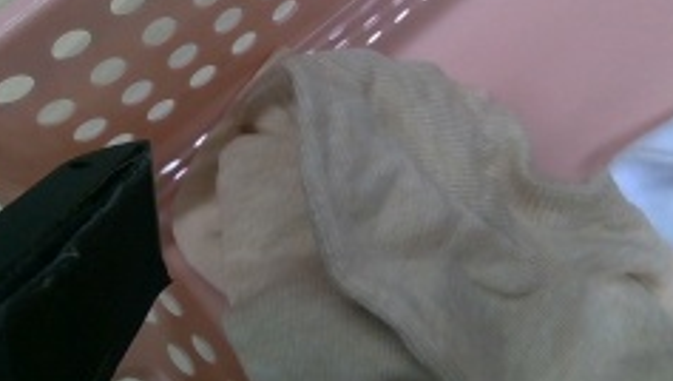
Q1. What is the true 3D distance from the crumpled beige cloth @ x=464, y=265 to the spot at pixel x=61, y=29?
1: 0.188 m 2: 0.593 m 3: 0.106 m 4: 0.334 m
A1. 3: 0.106 m

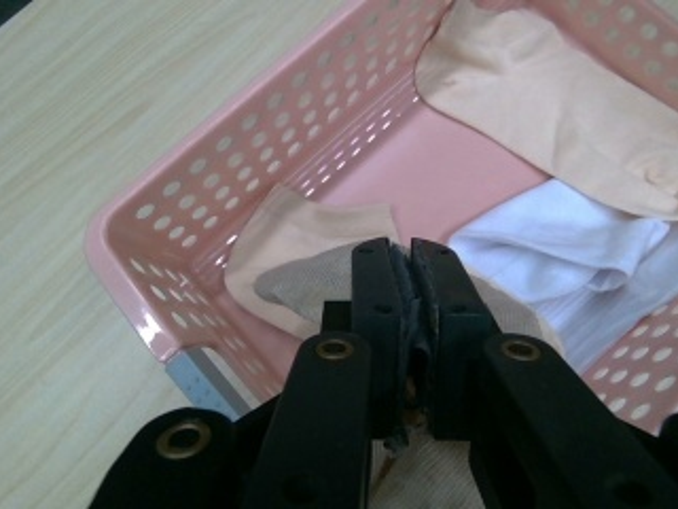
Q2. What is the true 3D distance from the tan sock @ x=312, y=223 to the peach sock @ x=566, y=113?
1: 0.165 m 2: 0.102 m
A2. 1: 0.165 m

